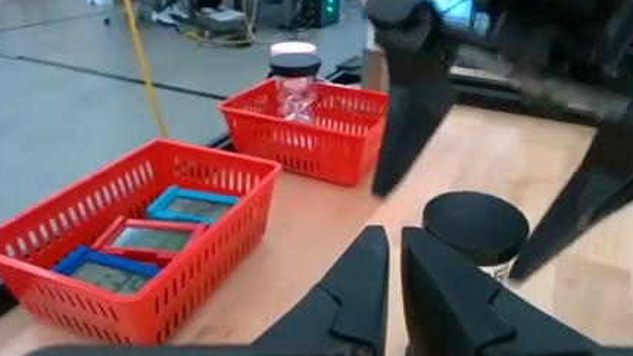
[request] Let me know the depth of the cap located at column 476, row 227. Measure in mm. Spell it out.
[reply] one hundred ninety-four millimetres
[request] Let me know the depth of the spot at column 245, row 144. Measure in mm. Spell it out.
[reply] four hundred fifty-two millimetres
[request] Let me know the depth of the spot at column 599, row 199. Measure in mm. Spell it out.
[reply] one hundred seventy-two millimetres
[request] Let me know the depth of the spot at column 8, row 162. Measure in mm. Spell it out.
[reply] two thousand two hundred fifteen millimetres
[request] Let me know the depth of the spot at column 52, row 61. Measure in mm. Spell it out.
[reply] three thousand six hundred millimetres
[request] Let me know the depth of the spot at column 40, row 149. Measure in mm. Spell it out.
[reply] two thousand three hundred thirty-six millimetres
[request] What is the direct line distance between the spot at column 52, row 61 and the cap located at column 476, row 227, in mm? Spell it out.
[reply] four thousand fifty-one millimetres
